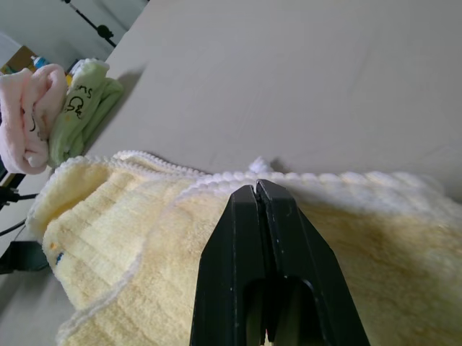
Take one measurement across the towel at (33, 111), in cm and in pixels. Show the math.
Actual size: about 13.1 cm
Opposite edges: (33, 73), (33, 173)
Size in pixels = 173 - 73 = 100 px
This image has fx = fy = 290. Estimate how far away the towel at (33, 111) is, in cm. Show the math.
Depth = focal length * actual size / size in pixels = 290 * 13.1 / 100 = 38.0 cm
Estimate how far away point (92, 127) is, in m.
0.419
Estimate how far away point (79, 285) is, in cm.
17.4
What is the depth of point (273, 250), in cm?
6.4
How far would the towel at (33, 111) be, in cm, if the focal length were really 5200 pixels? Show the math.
Depth = focal length * actual size / size in pixels = 5200 * 13.1 / 100 = 681.2 cm
